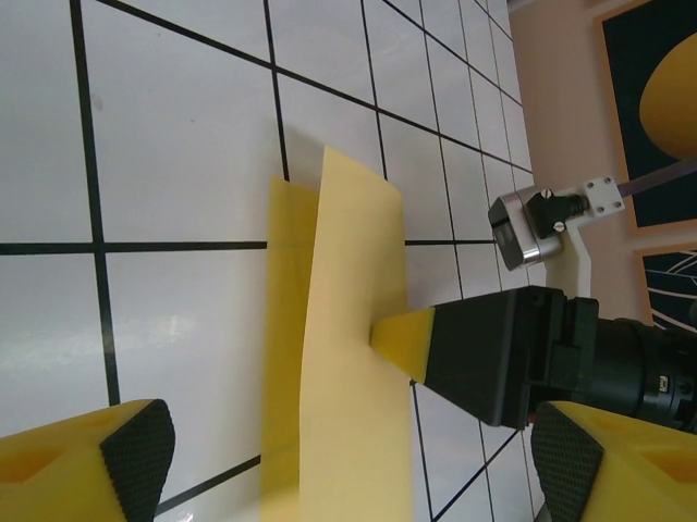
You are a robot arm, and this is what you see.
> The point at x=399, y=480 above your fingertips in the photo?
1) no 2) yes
1)
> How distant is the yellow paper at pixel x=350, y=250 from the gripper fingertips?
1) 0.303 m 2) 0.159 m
2)
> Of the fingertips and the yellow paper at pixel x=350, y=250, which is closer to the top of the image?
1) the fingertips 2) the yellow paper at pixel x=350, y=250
2)
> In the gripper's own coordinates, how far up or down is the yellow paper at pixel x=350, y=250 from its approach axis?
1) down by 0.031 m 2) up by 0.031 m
1)
